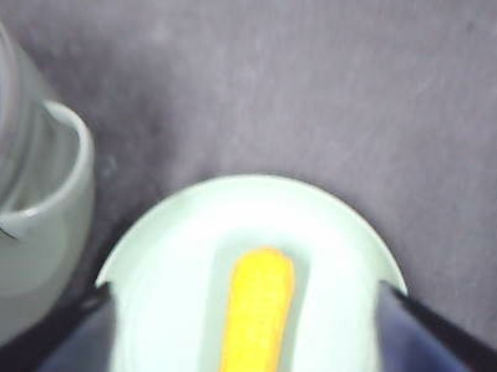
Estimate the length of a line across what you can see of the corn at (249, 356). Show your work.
True span: about 3.1 cm
Edges: (222, 352), (276, 360)
Span in pixels = sqrt((276 - 222)^2 + (360 - 352)^2) = 55 px
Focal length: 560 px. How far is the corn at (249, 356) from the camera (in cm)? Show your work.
Depth = focal length * true span / span in pixels = 560 * 3.1 / 55 = 31.6 cm
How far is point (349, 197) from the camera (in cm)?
40.1
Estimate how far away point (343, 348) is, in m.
0.350
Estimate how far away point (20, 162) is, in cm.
28.9
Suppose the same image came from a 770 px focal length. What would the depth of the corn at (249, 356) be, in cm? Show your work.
Depth = focal length * true span / span in pixels = 770 * 3.1 / 55 = 43.4 cm
